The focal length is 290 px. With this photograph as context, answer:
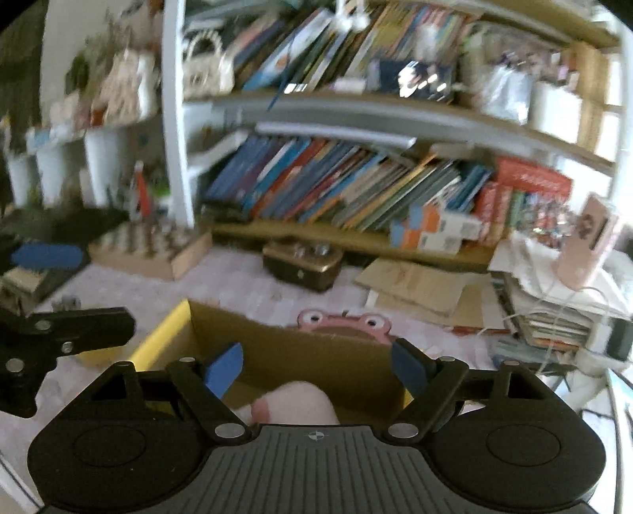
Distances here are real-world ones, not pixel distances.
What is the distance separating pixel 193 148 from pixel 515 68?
68.3 centimetres

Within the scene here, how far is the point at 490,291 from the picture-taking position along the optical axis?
1.647ft

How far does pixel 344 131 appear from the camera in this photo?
52.0cm

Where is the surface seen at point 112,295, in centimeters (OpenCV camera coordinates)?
(-39.1, 4.4, 46.4)

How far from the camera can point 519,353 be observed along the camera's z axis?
36.0 cm

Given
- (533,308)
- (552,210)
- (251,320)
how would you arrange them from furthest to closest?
(552,210), (533,308), (251,320)

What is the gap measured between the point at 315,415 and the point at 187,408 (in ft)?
0.634

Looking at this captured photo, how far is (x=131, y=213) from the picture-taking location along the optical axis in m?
0.726

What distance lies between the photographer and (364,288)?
52.3 cm

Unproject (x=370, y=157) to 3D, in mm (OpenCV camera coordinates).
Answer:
(106, -231, 557)

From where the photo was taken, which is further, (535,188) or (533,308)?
(535,188)

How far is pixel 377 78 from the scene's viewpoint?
1.444 ft

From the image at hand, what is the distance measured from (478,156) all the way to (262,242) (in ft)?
1.751

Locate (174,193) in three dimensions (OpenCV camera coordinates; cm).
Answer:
(-31.9, -17.5, 58.5)

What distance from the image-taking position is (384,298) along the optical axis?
1.622 ft

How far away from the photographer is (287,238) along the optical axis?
21.45 inches

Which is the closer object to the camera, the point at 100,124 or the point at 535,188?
the point at 535,188

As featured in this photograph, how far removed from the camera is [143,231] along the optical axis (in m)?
0.595

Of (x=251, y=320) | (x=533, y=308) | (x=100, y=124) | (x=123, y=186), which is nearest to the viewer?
(x=251, y=320)

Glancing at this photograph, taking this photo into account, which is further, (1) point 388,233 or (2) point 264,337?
(1) point 388,233

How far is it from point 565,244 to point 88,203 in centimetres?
128.6

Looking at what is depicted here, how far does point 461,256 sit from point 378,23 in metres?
0.503

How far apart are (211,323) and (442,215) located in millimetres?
461
